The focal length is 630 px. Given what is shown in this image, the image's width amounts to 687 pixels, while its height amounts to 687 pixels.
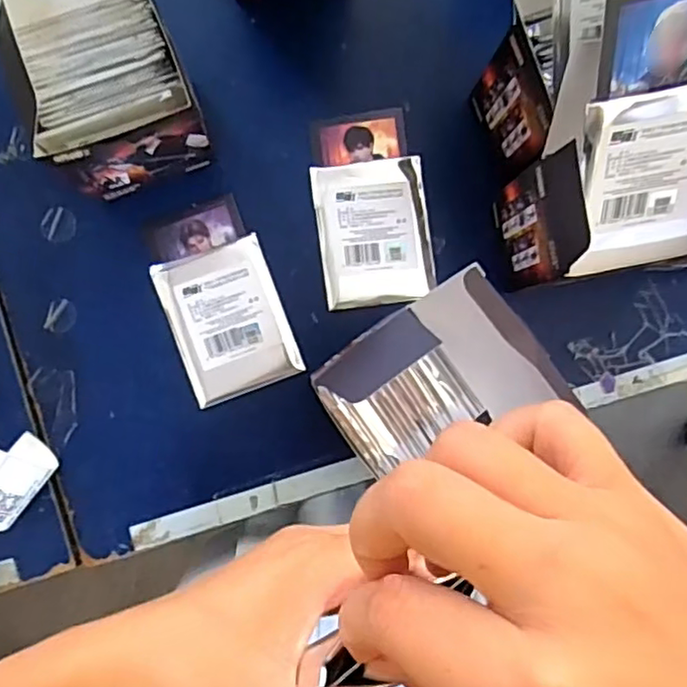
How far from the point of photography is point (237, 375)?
45.4 cm

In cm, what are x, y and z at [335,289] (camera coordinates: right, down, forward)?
(-0.6, -3.9, 45.8)

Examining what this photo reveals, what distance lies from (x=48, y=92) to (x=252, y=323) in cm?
18.9

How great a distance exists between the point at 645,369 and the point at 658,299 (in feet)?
0.17

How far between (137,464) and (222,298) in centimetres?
13.3

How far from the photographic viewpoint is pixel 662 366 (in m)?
0.47

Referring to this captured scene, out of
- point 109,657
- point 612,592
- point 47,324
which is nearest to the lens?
point 612,592

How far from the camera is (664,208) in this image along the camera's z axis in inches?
13.91

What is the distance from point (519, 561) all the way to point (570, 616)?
14mm

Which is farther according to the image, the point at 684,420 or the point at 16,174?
the point at 684,420

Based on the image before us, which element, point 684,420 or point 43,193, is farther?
point 684,420

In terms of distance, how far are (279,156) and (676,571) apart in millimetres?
386

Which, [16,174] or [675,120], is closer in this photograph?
[675,120]

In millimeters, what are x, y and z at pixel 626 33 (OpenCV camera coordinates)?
(131, -143, 292)

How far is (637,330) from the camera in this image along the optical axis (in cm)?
46.9

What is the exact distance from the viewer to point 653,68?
0.30 m

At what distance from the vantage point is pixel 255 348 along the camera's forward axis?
0.45m

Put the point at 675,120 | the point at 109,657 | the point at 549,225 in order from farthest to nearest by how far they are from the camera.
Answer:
the point at 549,225, the point at 675,120, the point at 109,657

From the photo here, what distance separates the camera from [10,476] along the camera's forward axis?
399 millimetres

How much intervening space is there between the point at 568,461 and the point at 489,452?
0.03 m

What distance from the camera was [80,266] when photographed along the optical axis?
451 mm

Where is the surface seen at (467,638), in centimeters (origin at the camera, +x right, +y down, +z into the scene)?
(2.5, 6.0, 12.9)

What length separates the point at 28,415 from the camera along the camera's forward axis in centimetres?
44.3
